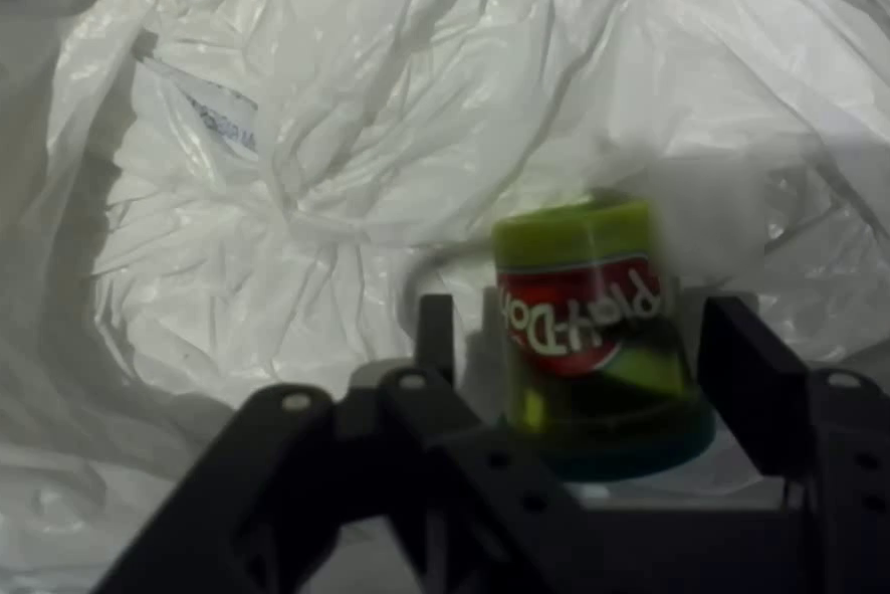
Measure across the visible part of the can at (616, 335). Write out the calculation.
Physical size: about 3.8 cm
Edges: (507, 367), (676, 318)
Size in pixels = sqrt((676 - 507)^2 + (367 - 318)^2) = 176 px
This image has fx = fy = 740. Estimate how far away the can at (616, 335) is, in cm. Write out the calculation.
Depth = focal length * physical size / size in pixels = 740 * 3.8 / 176 = 16.0 cm
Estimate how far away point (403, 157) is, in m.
0.189
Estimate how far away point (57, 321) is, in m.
0.215
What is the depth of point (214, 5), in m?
0.195
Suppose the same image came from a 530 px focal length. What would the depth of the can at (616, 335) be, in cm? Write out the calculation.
Depth = focal length * physical size / size in pixels = 530 * 3.8 / 176 = 11.4 cm
